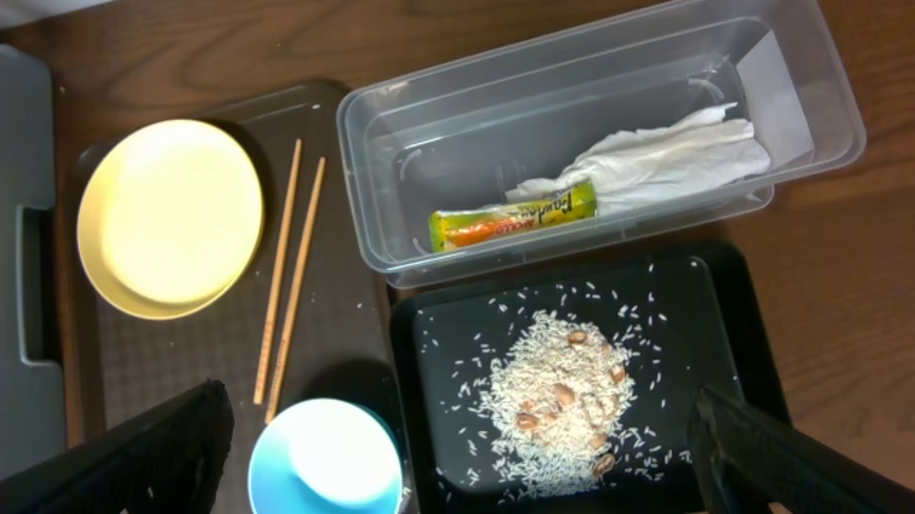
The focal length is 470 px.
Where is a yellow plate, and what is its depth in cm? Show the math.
Position in the image: (169, 222)
Edge pixels: (98, 290), (240, 148)
Apparent size = sqrt((240 - 98)^2 + (290 - 148)^2) = 201 px
Real size ≈ 18.7 cm
Distance from the camera = focal length * real size / apparent size = 470 * 18.7 / 201 = 43.7 cm
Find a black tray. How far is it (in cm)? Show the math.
Position in the image: (709, 337)
Edge pixels: (408, 426), (773, 364)
Apparent size = sqrt((773 - 408)^2 + (426 - 364)^2) = 370 px
Real size ≈ 28.1 cm
Distance from the camera = focal length * real size / apparent size = 470 * 28.1 / 370 = 35.7 cm
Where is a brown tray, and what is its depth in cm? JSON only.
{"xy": [153, 357], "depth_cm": 42.3}
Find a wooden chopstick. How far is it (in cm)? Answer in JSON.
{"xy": [319, 177], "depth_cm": 42.2}
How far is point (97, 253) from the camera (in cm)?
43.5
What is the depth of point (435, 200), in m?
0.408
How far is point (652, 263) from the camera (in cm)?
37.4
